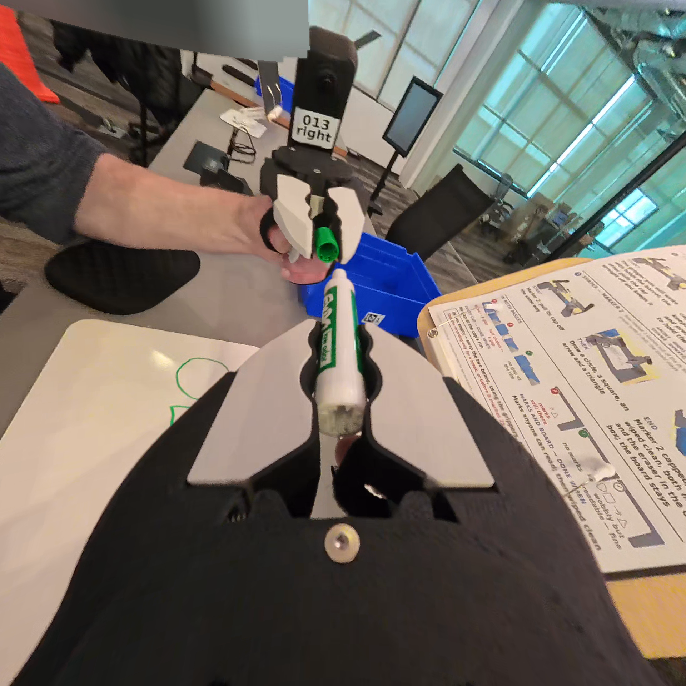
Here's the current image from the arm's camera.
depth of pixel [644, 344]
I'd say 275 mm.
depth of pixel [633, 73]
I'd say 4011 mm.
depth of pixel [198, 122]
I'd say 1088 mm.
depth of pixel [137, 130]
I'd say 2207 mm.
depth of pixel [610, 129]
I'd say 4516 mm.
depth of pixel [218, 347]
I'd say 406 mm.
